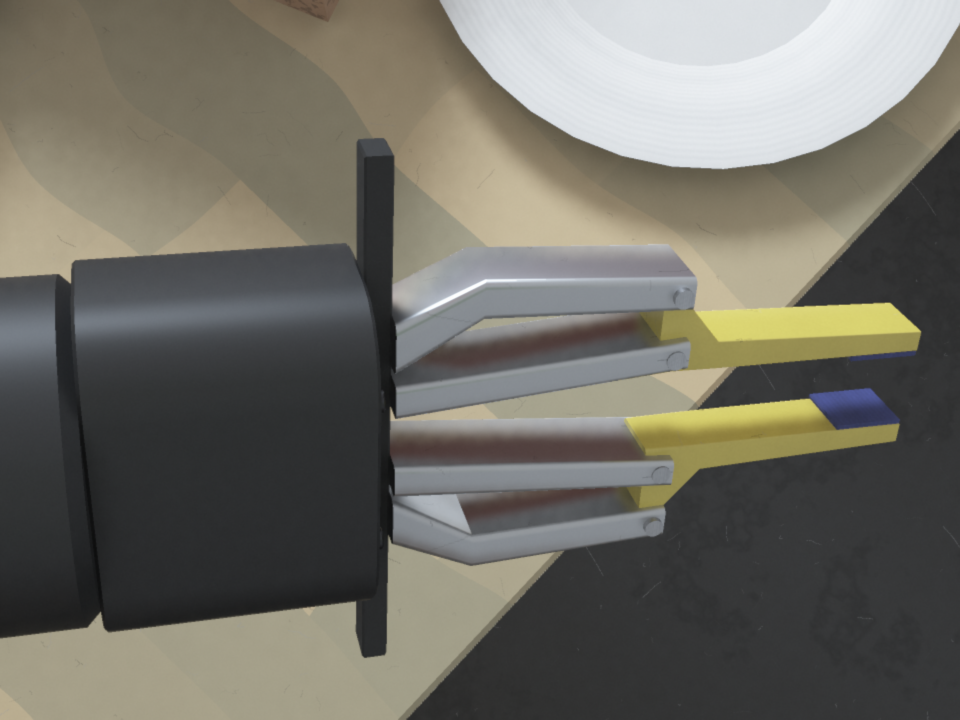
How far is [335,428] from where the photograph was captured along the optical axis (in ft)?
0.87

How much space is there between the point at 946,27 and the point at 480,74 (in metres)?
0.19

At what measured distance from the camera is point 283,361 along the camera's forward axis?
0.851 ft

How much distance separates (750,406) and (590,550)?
822mm

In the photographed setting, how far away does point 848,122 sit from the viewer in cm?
54.0

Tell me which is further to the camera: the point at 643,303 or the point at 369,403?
the point at 643,303

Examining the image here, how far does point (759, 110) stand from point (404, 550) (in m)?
0.22

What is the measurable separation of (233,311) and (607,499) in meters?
0.11

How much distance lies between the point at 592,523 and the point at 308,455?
7.9 centimetres

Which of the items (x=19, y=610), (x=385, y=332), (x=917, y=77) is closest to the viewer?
(x=19, y=610)

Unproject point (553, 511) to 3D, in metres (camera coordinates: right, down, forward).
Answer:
(0.017, 0.035, 0.318)

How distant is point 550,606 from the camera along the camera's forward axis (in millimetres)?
1128

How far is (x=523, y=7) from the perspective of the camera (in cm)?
55.6

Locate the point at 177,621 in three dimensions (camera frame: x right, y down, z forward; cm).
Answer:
(-6.3, 5.4, 28.4)

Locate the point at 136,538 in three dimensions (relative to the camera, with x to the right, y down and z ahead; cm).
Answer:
(-6.7, 3.5, 26.7)

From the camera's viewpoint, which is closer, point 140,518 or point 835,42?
point 140,518

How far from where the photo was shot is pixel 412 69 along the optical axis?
0.56 m

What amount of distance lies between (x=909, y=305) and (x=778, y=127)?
2.290ft

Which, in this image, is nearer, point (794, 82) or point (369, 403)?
point (369, 403)

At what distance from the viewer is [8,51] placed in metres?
0.56

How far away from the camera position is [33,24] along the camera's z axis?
1.847ft

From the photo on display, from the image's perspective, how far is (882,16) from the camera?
21.89 inches

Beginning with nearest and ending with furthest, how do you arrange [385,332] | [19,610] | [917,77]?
[19,610], [385,332], [917,77]
